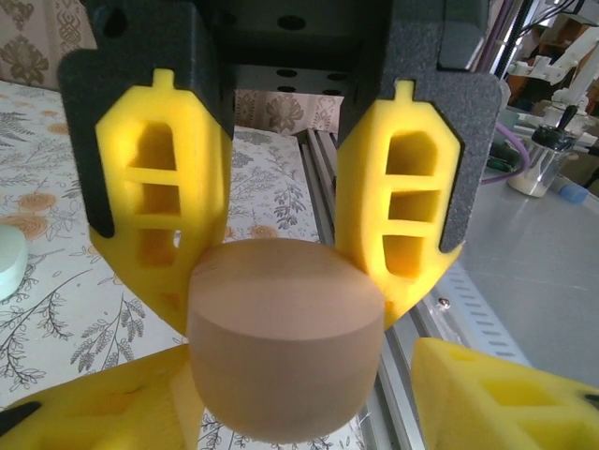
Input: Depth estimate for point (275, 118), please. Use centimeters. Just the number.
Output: 66.1
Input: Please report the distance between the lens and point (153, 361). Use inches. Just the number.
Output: 3.1
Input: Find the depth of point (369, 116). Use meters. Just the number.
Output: 0.074
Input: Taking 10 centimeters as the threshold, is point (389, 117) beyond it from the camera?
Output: No
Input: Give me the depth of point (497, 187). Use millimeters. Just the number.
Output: 635
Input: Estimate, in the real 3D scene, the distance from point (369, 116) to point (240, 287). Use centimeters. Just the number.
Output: 4.3
